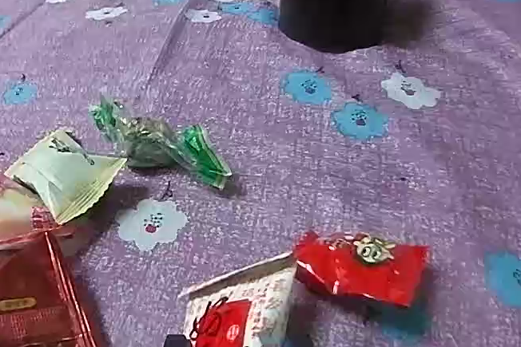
- measured depth of the red snack at (345,264) (inches): 5.5
- the red snack at (345,264) measured length (inches): 1.5
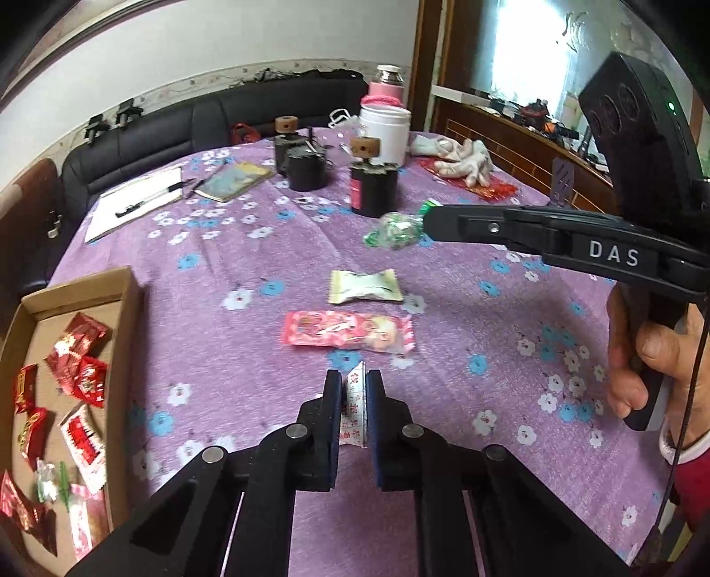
- measured depth of the pink packet at (380,333) (inches): 7.5
- the pink packet at (380,333) measured length (inches): 3.7
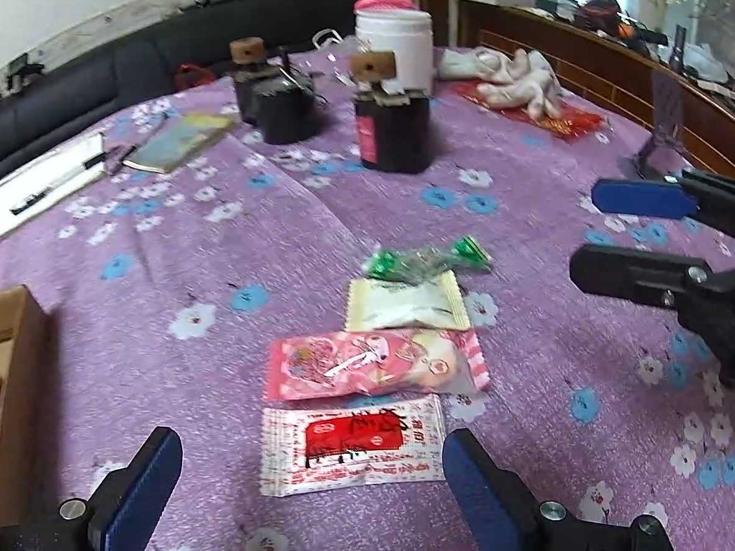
- measured depth of the pink packet at (370,362) (inches): 6.1
